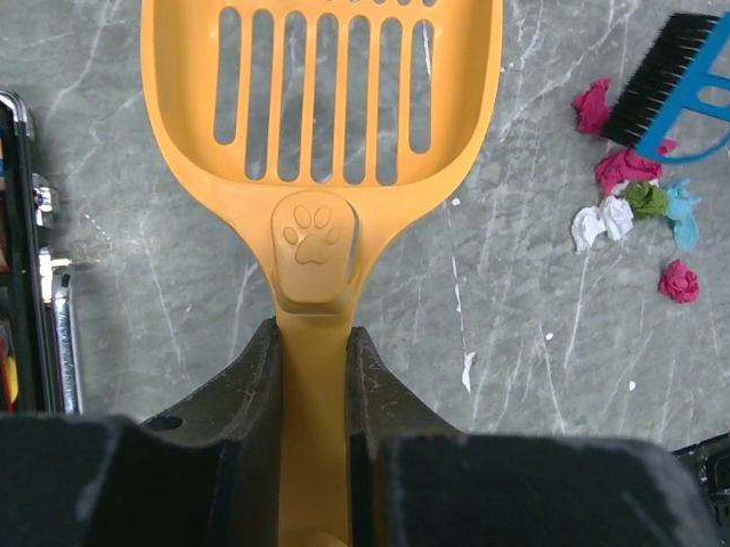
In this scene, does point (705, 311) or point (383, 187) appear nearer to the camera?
point (383, 187)

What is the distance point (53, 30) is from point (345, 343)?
298 millimetres

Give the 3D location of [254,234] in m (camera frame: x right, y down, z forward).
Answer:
(-0.030, -0.011, 0.132)

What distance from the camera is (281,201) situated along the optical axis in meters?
0.123

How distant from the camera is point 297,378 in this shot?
3.95 inches

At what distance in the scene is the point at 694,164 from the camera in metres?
0.498

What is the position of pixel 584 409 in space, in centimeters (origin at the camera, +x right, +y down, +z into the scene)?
(19.2, 12.0, 43.9)

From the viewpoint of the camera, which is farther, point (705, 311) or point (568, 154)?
point (705, 311)

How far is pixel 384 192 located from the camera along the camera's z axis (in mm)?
135

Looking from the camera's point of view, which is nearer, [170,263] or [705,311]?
[170,263]

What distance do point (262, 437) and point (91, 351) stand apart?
27.5 centimetres

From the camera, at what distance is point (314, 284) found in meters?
0.122

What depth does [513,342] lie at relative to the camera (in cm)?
41.2

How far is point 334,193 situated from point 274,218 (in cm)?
2.0

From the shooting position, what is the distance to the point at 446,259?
39.0cm

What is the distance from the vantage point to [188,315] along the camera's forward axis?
31.7 cm

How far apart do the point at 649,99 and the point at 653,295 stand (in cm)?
19.5

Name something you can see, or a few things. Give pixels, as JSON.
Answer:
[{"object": "orange slotted scoop", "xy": [316, 103]}]
